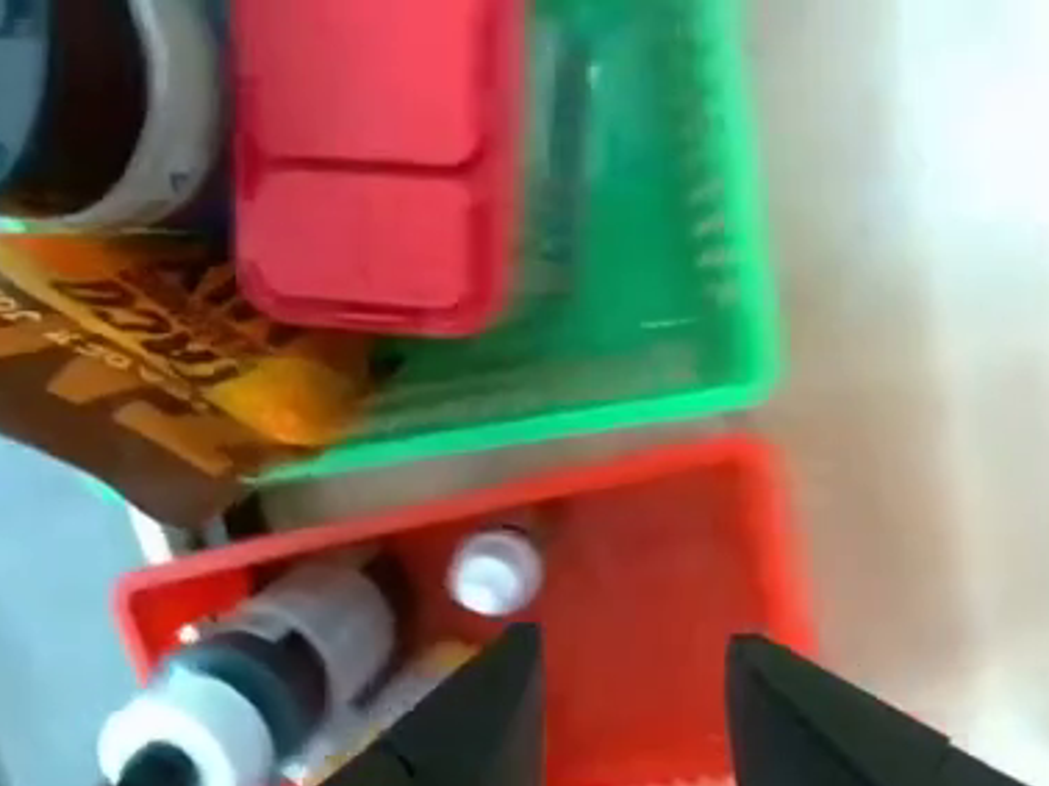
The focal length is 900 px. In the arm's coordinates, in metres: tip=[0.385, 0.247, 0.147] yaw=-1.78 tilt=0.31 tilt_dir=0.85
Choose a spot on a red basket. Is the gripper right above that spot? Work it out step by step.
Red basket: pixel (667, 540)
Where the gripper would land: (730, 488)
Offset right in the picture ≈ -0.015 m
Offset up in the picture ≈ -0.014 m
Picture right, in the arm's axes = (cos(yaw), sin(yaw)) = (cos(-1.78), sin(-1.78)) = (-0.208, -0.978)
Picture up, in the arm's axes = (-sin(yaw), cos(yaw)) = (0.978, -0.208)
Move = offset right * picture right + offset up * picture up = -0.015 * (-0.208, -0.978) + (-0.014) * (0.978, -0.208) = (-0.011, 0.018) m
New position = tip + move = (0.385, 0.247) + (-0.011, 0.018) = (0.374, 0.265) m
Length of the move = sqrt((-0.011)^2 + 0.018^2) = 0.021 m
Lined up (within 0.02 m)? 0.021 >= 0.02, so no
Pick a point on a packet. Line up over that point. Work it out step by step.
Packet: pixel (87, 345)
Where the gripper would land: (730, 488)
Offset right in the picture ≈ -0.096 m
Offset up in the picture ≈ 0.038 m
Picture right, in the arm's axes = (cos(yaw), sin(yaw)) = (cos(-1.78), sin(-1.78)) = (-0.208, -0.978)
Picture up, in the arm's axes = (-sin(yaw), cos(yaw)) = (0.978, -0.208)
Move = offset right * picture right + offset up * picture up = -0.096 * (-0.208, -0.978) + 0.038 * (0.978, -0.208) = (0.057, 0.086) m
New position = tip + move = (0.385, 0.247) + (0.057, 0.086) = (0.442, 0.333) m
Length of the move = sqrt(0.057^2 + 0.086^2) = 0.103 m
Lined up to begin with (within 0.02 m)? 0.103 >= 0.02, so no
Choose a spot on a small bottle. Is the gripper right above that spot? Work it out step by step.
Small bottle: pixel (284, 662)
Where the gripper would land: (730, 488)
Offset right in the picture ≈ -0.087 m
Offset up in the picture ≈ -0.030 m
Picture right, in the arm's axes = (cos(yaw), sin(yaw)) = (cos(-1.78), sin(-1.78)) = (-0.208, -0.978)
Picture up, in the arm's axes = (-sin(yaw), cos(yaw)) = (0.978, -0.208)
Move = offset right * picture right + offset up * picture up = -0.087 * (-0.208, -0.978) + (-0.030) * (0.978, -0.208) = (-0.011, 0.091) m
New position = tip + move = (0.385, 0.247) + (-0.011, 0.091) = (0.374, 0.338) m
Length of the move = sqrt((-0.011)^2 + 0.091^2) = 0.092 m
Lined up (within 0.02 m)? 0.092 >= 0.02, so no
